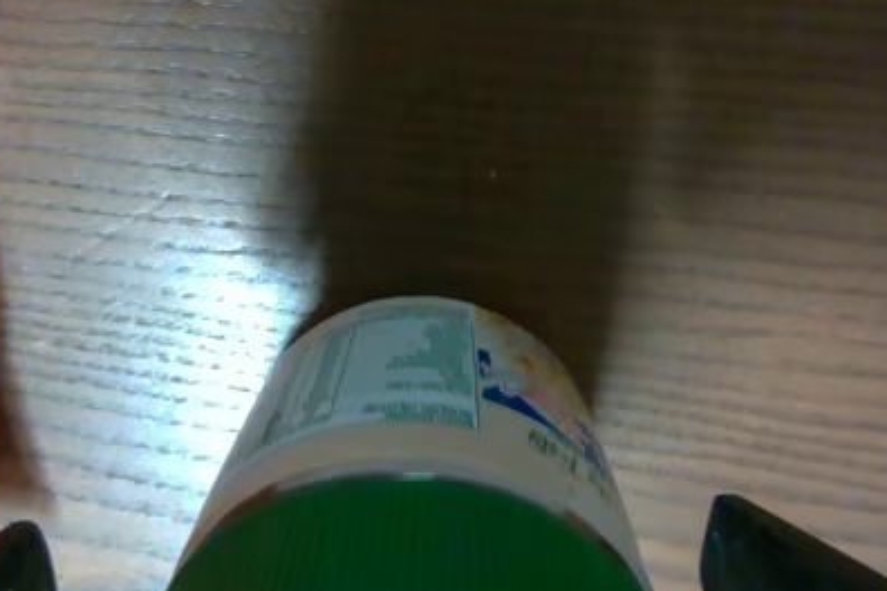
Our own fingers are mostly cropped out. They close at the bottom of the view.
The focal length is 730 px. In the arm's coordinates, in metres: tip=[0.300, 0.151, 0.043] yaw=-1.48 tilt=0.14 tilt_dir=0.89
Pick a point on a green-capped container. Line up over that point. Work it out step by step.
Green-capped container: pixel (408, 580)
Going straight down, the gripper lands at: (389, 391)
Error right in the picture ≈ 0.007 m
Error up in the picture ≈ 0.017 m (as if seen from straight overhead; perspective puts the point's pixel below the landing spot)
Picture right, in the arm's axes = (cos(yaw), sin(yaw)) = (cos(-1.48), sin(-1.48)) = (0.091, -0.996)
Picture up, in the arm's axes = (-sin(yaw), cos(yaw)) = (0.996, 0.091)
Move = error right × picture right + error up × picture up = 0.007 × (0.091, -0.996) + 0.017 × (0.996, 0.091) = (0.018, -0.005) m
New position = tip + move = (0.300, 0.151) + (0.018, -0.005) = (0.318, 0.146) m
Distance to move = √(0.018² + (-0.005)²) = 0.019 m
Already lined up (within 0.02 m)? 0.019 < 0.02, so yes
